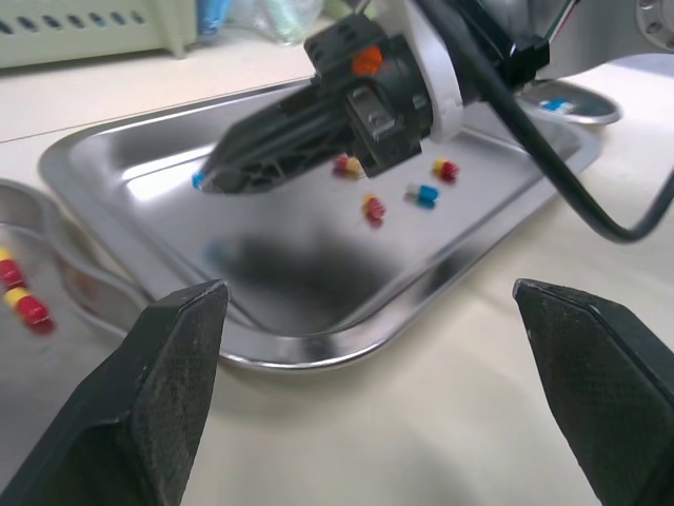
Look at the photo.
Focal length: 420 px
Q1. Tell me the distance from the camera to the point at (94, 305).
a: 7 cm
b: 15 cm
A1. b

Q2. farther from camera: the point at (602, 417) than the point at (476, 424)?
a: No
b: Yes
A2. a

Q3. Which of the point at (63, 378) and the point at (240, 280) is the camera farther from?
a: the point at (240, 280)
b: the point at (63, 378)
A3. a

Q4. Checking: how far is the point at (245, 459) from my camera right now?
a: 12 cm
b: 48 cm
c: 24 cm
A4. a

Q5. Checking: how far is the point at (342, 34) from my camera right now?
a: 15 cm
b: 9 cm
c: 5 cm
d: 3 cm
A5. a

